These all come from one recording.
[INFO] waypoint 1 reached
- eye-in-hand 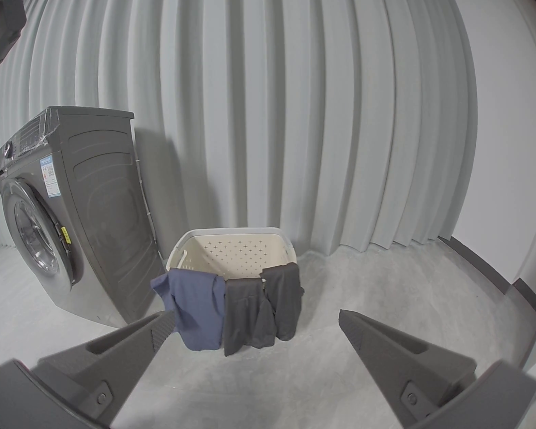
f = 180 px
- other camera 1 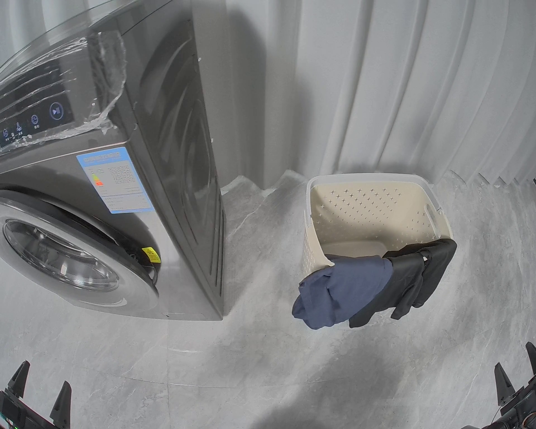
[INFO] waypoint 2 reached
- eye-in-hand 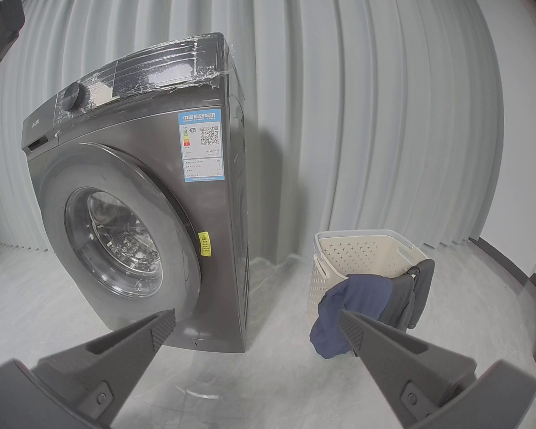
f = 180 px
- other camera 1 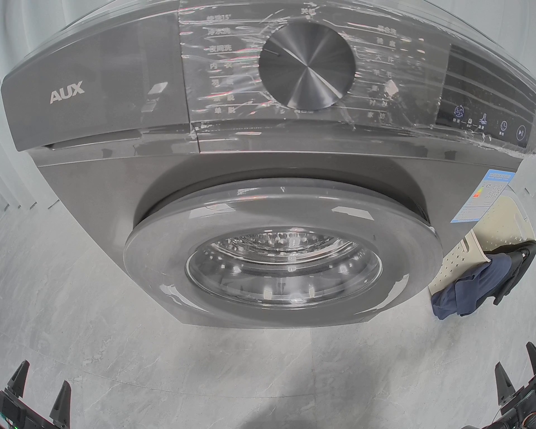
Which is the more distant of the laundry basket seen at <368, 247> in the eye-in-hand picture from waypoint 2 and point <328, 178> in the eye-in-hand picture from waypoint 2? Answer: Point <328, 178> in the eye-in-hand picture from waypoint 2
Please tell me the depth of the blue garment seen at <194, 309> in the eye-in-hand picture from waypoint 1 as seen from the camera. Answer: ~42.7 cm
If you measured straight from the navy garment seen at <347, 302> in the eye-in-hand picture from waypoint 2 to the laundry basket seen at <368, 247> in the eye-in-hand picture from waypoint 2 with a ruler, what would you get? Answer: ~36.2 cm
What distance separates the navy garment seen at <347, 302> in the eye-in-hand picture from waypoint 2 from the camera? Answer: ~41.2 cm
